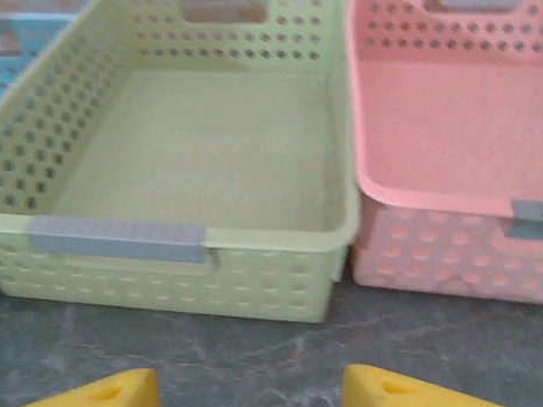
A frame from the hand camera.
Is the pale green perforated plastic basket at column 162, row 165 neither right of the centre nor in the exact middle of the photo?
Answer: Yes.
Hit the pale green perforated plastic basket at column 162, row 165 from its right side, as seen in the image: would it move toward the picture's middle?
Answer: No.
